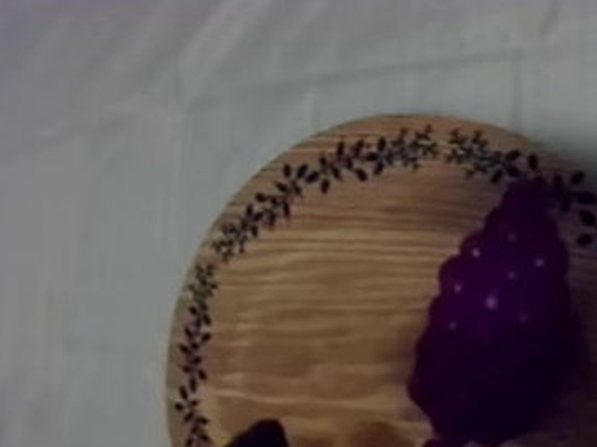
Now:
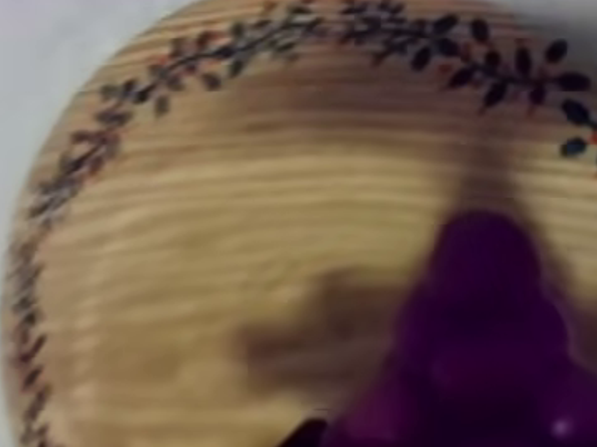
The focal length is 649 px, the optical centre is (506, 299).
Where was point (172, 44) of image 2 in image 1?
[337, 145]
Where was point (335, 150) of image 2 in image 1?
[437, 230]
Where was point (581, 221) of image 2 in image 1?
[587, 287]
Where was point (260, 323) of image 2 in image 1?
[374, 338]
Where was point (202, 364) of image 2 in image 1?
[329, 363]
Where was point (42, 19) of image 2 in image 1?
[236, 112]
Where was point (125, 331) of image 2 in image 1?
[276, 335]
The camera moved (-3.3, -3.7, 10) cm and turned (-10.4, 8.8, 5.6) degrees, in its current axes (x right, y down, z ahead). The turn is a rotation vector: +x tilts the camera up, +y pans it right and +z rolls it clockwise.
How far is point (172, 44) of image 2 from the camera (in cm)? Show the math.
Match in image 1: (337, 145)
Lens distortion: too large to triangulate
Estimated depth ≈ 19.0 cm
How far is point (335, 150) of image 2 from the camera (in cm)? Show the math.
Match in image 1: (437, 230)
Lens distortion: too large to triangulate
Estimated depth ≈ 19.1 cm
